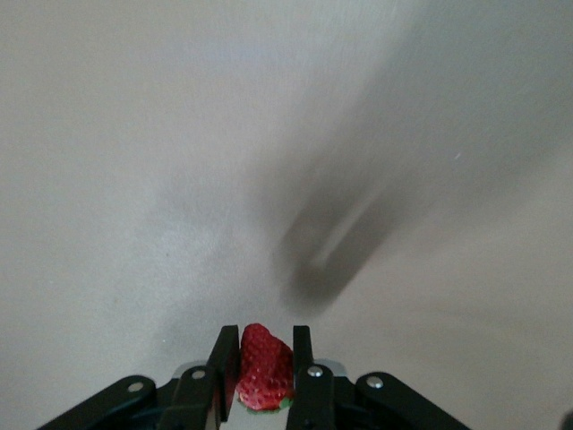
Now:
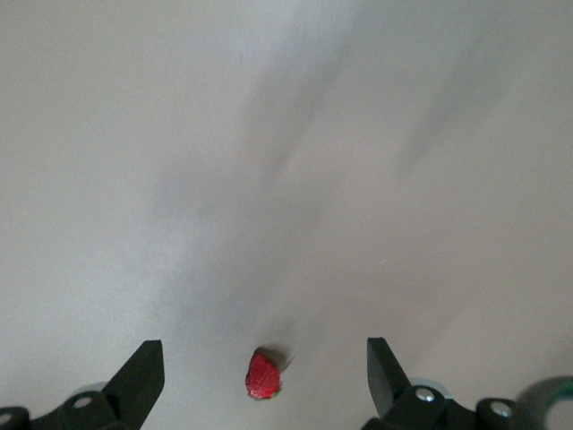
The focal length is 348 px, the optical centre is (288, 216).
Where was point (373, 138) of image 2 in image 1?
out of view
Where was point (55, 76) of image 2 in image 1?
out of view
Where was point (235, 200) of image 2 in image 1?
[216, 26]
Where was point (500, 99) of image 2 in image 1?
out of view
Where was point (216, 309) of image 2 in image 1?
[184, 223]
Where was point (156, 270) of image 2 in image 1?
[92, 150]
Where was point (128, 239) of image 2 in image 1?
[48, 91]
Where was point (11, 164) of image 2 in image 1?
out of view
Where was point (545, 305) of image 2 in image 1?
out of view
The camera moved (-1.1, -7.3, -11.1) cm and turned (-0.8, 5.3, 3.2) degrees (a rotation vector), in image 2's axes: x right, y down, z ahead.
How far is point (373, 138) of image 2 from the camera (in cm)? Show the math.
Same point in image 1: out of view, so can't triangulate
Depth ≈ 25.0 cm
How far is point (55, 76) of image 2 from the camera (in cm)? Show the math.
Same point in image 1: out of view, so can't triangulate
Depth ≈ 22.7 cm
